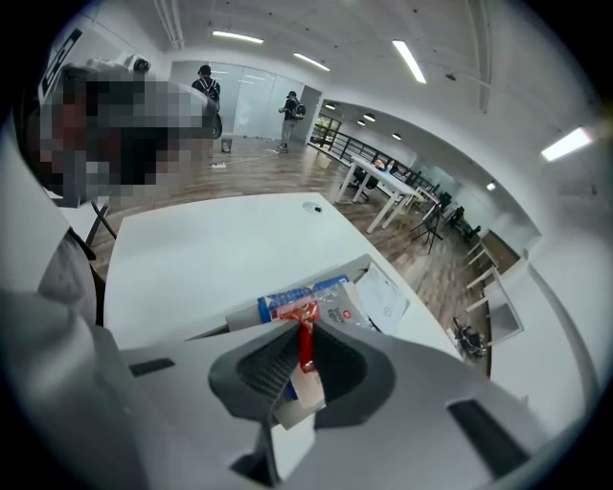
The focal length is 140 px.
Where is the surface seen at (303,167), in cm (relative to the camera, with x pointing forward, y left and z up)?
(308.2, 11.8, 189.6)

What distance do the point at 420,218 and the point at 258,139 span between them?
5686 mm

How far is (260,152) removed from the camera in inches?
118.84

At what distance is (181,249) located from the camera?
21.2 centimetres

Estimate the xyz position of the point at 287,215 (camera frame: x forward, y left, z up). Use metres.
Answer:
(0.364, 0.052, 0.085)

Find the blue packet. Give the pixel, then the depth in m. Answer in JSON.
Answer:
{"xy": [284, 299], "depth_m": 0.142}

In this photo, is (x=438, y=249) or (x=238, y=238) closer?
(x=238, y=238)

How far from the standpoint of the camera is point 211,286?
0.19m

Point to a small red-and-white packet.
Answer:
(306, 337)

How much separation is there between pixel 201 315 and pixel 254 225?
0.20 meters

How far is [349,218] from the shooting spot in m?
2.04

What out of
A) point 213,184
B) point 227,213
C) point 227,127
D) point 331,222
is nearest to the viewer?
point 227,213

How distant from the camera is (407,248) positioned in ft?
6.75

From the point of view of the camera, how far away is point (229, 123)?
134.09 inches

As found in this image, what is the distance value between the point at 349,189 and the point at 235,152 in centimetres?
264.7

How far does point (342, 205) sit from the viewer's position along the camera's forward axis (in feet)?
7.45

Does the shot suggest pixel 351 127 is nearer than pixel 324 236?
No

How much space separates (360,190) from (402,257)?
1.32 m

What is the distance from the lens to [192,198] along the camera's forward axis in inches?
53.53
